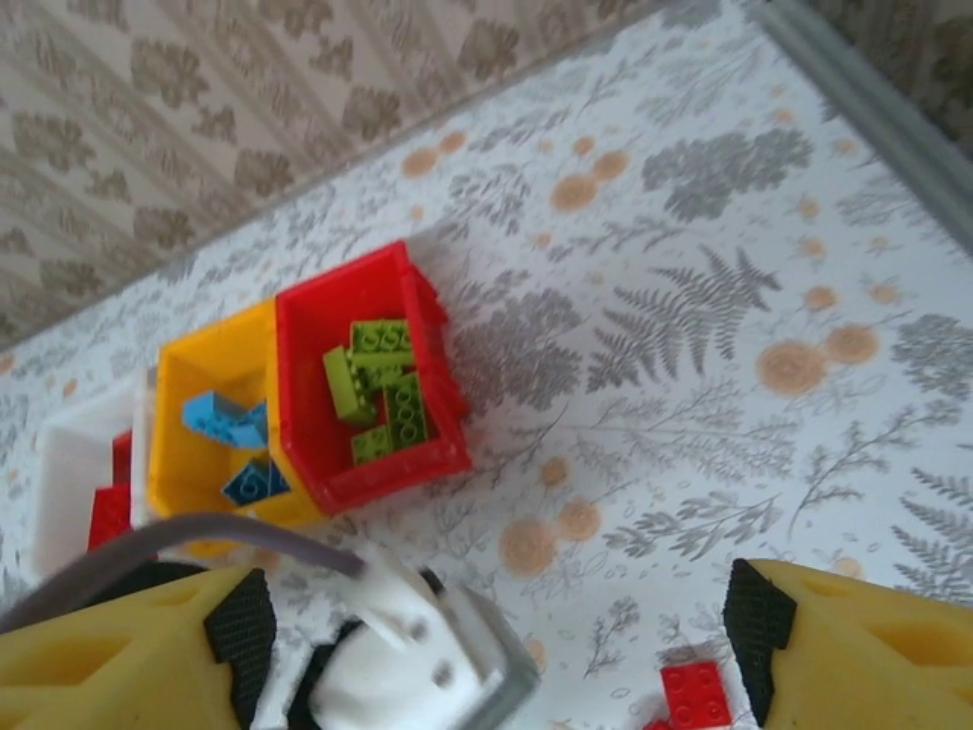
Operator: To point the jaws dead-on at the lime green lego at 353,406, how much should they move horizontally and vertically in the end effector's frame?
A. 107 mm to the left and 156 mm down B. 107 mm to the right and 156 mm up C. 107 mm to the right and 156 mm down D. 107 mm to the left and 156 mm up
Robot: A.
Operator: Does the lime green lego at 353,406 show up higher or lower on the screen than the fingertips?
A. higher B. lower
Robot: A.
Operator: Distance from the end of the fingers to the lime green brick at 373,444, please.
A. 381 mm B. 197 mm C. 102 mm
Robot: A.
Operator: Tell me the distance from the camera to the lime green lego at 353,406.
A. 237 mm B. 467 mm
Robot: B.
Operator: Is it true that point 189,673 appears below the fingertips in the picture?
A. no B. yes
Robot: B.
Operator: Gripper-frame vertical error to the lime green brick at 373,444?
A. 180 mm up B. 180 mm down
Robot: B.
